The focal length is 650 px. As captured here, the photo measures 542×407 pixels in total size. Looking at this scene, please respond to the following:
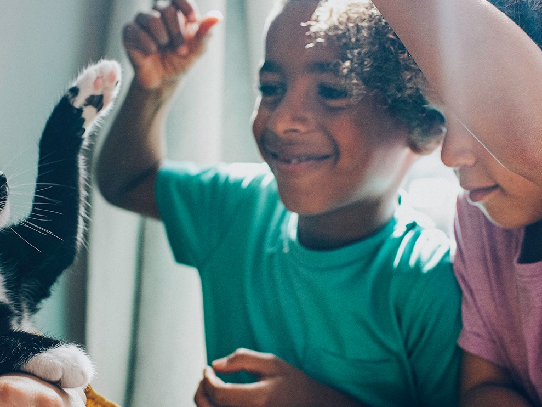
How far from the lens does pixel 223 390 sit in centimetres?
77

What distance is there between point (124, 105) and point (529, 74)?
1.56ft

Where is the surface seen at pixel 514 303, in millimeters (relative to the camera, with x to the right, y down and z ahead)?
(272, 114, 774)

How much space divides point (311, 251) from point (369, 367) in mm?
176

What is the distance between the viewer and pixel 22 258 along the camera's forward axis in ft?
2.00

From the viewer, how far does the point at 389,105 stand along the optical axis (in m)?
0.87

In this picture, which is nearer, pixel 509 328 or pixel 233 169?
pixel 509 328

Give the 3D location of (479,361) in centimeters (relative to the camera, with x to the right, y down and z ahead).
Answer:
(23, 18, 77)

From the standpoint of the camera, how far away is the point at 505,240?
80cm

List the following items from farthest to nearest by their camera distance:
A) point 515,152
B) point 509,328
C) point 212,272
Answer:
point 212,272
point 509,328
point 515,152

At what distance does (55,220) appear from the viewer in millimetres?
637

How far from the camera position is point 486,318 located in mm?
778

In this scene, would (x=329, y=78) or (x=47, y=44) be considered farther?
(x=329, y=78)

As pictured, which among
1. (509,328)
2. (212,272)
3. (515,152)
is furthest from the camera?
(212,272)

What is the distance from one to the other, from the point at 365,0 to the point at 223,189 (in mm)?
321

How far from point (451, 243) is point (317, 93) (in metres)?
0.27

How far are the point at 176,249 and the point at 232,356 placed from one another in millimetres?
179

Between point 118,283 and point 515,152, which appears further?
point 118,283

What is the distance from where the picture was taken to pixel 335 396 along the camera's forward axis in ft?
2.71

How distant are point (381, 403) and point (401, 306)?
0.44ft

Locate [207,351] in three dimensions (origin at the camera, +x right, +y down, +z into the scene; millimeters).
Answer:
(-90, 210, 908)

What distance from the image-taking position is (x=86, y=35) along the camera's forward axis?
2.28ft

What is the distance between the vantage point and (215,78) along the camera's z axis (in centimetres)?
87
